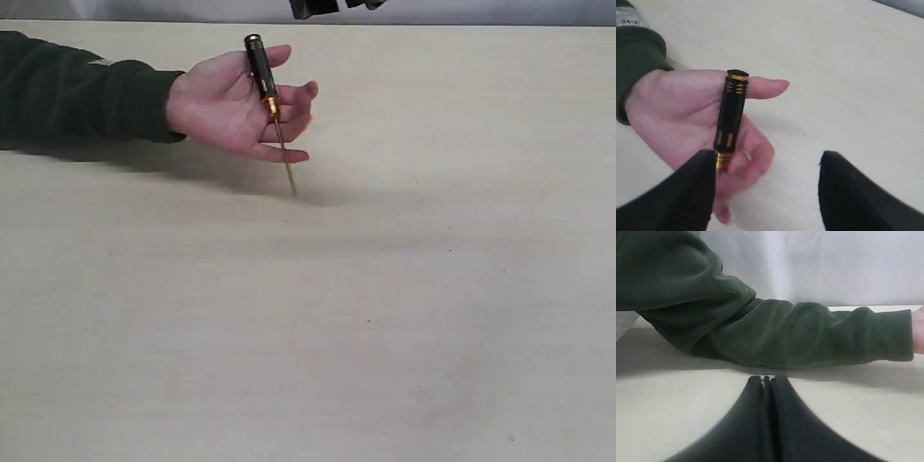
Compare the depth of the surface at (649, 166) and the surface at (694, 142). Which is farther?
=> The surface at (649, 166).
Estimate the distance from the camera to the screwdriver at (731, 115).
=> 205mm.
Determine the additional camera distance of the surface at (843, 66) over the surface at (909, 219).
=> 302mm.
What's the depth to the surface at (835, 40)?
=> 386mm.
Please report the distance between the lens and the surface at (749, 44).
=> 384mm.
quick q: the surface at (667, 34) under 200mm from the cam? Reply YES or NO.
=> NO.
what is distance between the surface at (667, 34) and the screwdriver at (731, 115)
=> 243mm.
